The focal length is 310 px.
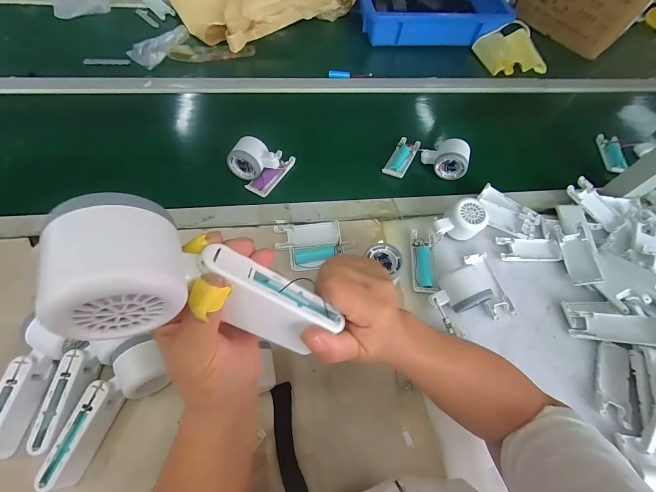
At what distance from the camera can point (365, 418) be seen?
1.275 ft

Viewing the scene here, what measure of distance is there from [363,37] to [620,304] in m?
0.80

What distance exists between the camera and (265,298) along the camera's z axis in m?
0.18

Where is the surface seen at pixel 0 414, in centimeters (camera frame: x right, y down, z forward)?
(-35.5, 18.2, 33.1)

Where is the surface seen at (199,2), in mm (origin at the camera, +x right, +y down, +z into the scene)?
(-306, -581, 729)

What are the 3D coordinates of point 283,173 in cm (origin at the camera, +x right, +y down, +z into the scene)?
(-8.2, -13.5, 56.6)

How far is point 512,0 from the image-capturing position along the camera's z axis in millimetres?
871

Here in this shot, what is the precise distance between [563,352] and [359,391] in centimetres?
29.6

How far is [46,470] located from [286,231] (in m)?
0.38

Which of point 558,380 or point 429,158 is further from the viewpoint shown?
point 429,158

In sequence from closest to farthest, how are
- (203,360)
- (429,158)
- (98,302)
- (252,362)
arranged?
1. (98,302)
2. (203,360)
3. (252,362)
4. (429,158)

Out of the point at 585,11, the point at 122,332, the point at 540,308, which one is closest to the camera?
the point at 122,332

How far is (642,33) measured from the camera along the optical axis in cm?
97.1

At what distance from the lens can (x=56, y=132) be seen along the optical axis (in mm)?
774

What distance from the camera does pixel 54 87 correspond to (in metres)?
0.66

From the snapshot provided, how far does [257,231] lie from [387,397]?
30.4 centimetres

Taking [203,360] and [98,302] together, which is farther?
[203,360]

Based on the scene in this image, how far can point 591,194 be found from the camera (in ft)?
1.75

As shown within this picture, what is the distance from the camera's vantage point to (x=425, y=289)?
1.490ft

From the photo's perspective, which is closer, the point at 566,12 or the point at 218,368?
the point at 218,368

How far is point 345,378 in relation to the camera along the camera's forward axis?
1.329ft

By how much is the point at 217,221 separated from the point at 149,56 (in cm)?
45.1

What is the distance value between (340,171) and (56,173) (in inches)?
30.77
